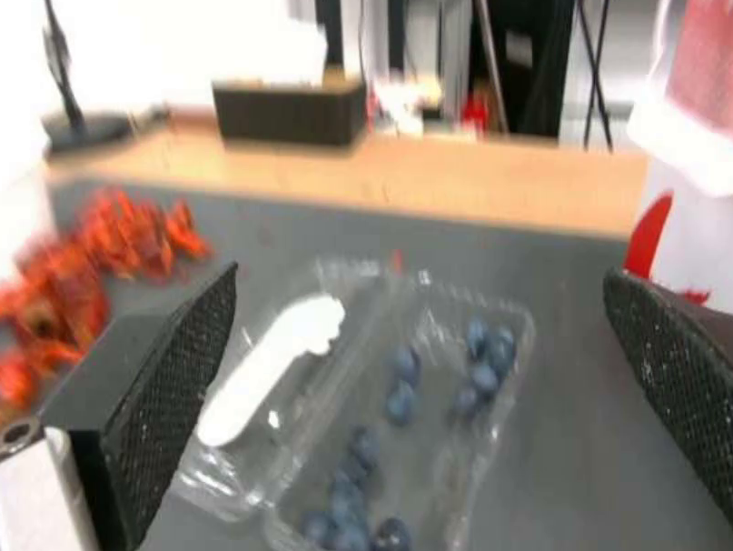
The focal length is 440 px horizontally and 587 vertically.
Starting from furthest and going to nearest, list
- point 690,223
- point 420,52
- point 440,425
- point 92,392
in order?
point 420,52 > point 440,425 > point 690,223 > point 92,392

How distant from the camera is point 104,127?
0.742 meters

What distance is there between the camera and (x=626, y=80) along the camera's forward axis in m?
2.453

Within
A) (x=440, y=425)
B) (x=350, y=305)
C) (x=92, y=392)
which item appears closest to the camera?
(x=92, y=392)

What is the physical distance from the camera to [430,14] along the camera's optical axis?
1606 mm

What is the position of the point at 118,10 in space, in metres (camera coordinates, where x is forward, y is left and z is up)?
(0.815, 0.462, 0.370)

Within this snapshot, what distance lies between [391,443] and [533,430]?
9.4 cm

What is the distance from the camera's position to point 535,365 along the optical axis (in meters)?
0.331

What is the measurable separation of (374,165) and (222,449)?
41.9 centimetres

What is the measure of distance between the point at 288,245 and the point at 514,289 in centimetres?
23.6

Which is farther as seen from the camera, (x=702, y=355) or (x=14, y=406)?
(x=14, y=406)

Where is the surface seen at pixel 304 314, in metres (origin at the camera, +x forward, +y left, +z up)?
(0.378, 0.052, -0.025)

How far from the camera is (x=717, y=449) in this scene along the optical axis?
0.079 m

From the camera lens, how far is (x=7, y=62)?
939 mm

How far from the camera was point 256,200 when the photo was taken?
22.31 inches

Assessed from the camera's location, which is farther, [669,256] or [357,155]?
[357,155]

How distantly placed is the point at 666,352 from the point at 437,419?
21.8cm

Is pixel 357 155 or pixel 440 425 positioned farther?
pixel 357 155

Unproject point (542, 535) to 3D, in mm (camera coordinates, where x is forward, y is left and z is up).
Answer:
(238, -96, -107)

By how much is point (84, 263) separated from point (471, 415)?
36.9 cm

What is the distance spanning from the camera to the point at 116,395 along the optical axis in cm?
7.5

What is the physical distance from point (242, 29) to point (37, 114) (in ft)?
1.831

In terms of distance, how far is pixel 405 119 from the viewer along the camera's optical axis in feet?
3.805
